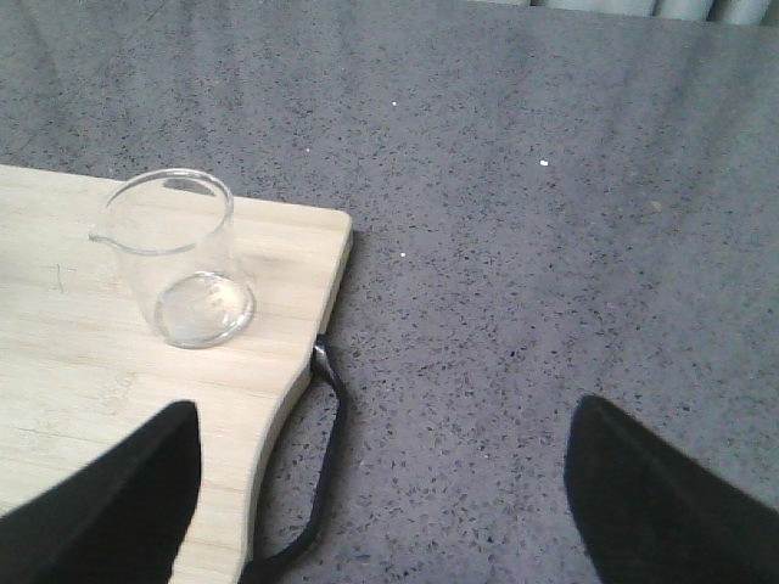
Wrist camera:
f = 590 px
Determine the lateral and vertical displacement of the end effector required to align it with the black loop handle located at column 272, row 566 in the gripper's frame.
Centering the claw on the black loop handle located at column 272, row 566 means moving it 4.0 centimetres left and 8.8 centimetres down.
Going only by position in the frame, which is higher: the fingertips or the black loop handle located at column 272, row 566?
The fingertips are higher in the frame.
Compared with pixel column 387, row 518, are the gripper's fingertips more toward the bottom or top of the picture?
The gripper's fingertips are closer to the top edge than pixel column 387, row 518.
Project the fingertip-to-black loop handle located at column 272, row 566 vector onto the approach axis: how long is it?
Looking down the gripper's axis, the fingertips are behind the black loop handle located at column 272, row 566 by 5.5 centimetres.
